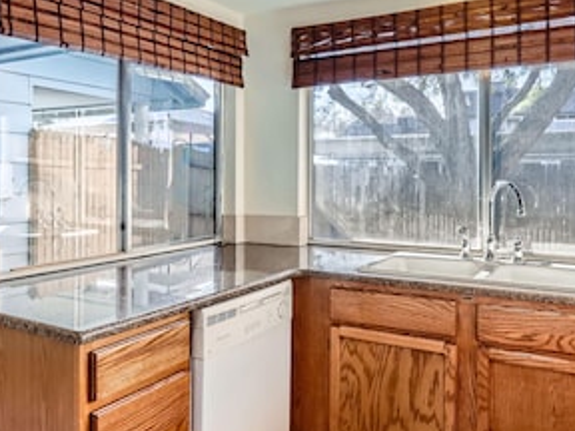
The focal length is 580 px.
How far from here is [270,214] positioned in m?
3.10

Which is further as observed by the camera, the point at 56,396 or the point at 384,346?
the point at 384,346

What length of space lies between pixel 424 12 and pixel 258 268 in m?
1.37

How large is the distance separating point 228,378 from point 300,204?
4.18 ft

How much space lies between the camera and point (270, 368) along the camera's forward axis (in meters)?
2.22

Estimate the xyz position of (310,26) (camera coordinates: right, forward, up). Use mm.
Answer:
(106, 2904, 955)

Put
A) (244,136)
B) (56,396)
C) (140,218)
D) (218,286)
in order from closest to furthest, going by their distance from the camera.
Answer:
1. (56,396)
2. (218,286)
3. (140,218)
4. (244,136)

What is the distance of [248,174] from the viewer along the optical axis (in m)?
3.14

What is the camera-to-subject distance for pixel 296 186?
3.04 metres

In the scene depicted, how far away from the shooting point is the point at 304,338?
7.94 ft

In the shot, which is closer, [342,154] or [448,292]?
[448,292]

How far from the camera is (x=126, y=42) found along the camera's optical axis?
7.46 ft

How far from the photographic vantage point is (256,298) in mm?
2091

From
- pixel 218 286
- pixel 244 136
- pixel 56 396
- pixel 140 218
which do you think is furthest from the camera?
pixel 244 136

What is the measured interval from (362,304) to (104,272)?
1003 millimetres

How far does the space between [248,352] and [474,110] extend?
5.01ft

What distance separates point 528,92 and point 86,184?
195cm

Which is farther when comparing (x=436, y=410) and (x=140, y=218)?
(x=140, y=218)

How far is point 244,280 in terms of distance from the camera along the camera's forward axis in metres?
2.09

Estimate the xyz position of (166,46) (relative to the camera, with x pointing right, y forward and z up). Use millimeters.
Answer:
(-541, 2499, 750)

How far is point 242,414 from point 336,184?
1.37 m

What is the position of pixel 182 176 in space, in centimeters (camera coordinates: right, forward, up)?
(-54, 291, 20)

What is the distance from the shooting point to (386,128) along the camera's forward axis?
2.92 metres
